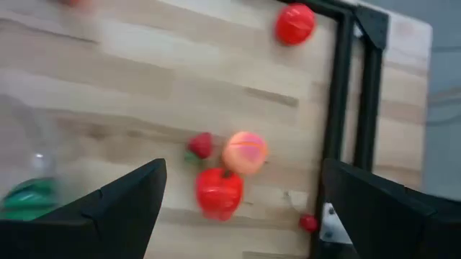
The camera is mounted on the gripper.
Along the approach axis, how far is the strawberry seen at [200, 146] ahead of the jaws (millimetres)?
The strawberry seen at [200, 146]: 162 millimetres.

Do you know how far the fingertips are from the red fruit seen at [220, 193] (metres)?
Around 0.167 metres to the red fruit seen at [220, 193].

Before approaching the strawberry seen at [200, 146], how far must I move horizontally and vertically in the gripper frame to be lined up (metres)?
The sideways and vertical offset from the gripper's axis to the strawberry seen at [200, 146] is 0.045 metres to the left and 0.064 metres down.

